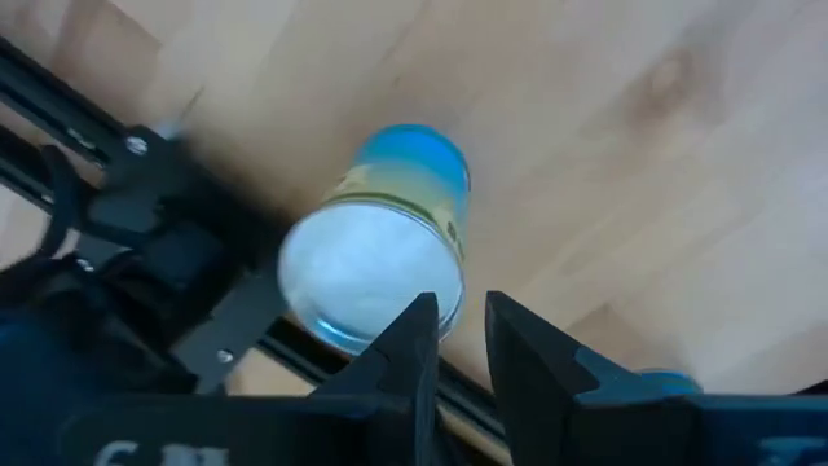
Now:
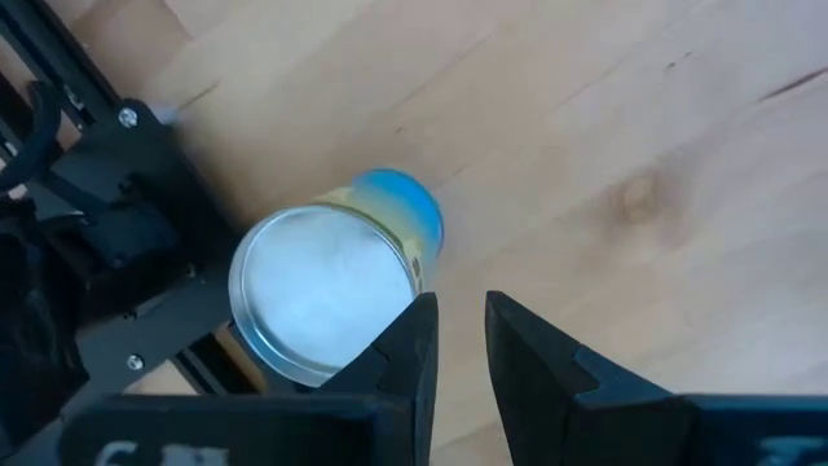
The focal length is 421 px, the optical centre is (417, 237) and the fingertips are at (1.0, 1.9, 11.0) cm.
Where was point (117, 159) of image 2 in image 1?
[141, 189]
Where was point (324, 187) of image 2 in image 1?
[342, 157]
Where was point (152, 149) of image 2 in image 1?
[168, 169]
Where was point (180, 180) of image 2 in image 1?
[203, 190]
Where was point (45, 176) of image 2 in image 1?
[88, 224]
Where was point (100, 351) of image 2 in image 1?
[197, 354]
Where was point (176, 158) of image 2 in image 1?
[192, 170]
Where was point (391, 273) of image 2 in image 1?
[426, 245]
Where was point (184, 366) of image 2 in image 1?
[270, 351]
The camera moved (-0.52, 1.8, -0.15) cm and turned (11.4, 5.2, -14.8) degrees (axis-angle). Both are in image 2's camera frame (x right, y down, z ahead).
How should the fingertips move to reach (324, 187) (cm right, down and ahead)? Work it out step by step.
Match in image 1: (342, 157)
Lens distortion: small
Without the rotation = (342, 157) rotated by (-11.4, -5.2, 14.8) degrees = (317, 219)
Parallax in y = 219 - 187 = 32 px
Pixels from centre = 219 - 237 = -18 px
Depth = (focal length * move down - pixels from centre * move ahead) / parallax = (421 * 1.8 - (-18) * (-0.15)) / 32 = (757.8 - 2.7) / 32 = 755.1 / 32 = 23.6 cm
Right of the camera = (x - centre x) * depth / focal length = (324 - 417) * 23.6 / 421 = -5.2 cm
Down from the camera = (y - centre y) * depth / focal length = (187 - 237) * 23.6 / 421 = -2.8 cm
Offset = (right, down, depth) - fingertips = (-5.2, -2.8, 23.6) - (1.0, 1.9, 11.0) = (-6.2, -4.7, 12.6) cm
Between the fingers? no
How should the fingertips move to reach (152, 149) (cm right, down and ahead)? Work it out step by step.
Match in image 1: (168, 169)
Lens distortion: small
Without the rotation = (168, 169) rotated by (-11.4, -5.2, 14.8) degrees = (138, 183)
Parallax in y = 183 - 149 = 34 px
Pixels from centre = 183 - 237 = -54 px
Depth = (focal length * move down - pixels from centre * move ahead) / parallax = (421 * 1.8 - (-54) * (-0.15)) / 34 = (757.8 - 8.1) / 34 = 749.7 / 34 = 22.1 cm
Right of the camera ≈ -14.1 cm
Down from the camera ≈ -4.7 cm
Offset = (right, down, depth) - fingertips = (-14.1, -4.7, 22.1) - (1.0, 1.9, 11.0) = (-15.1, -6.6, 11.1) cm
Between the fingers? no
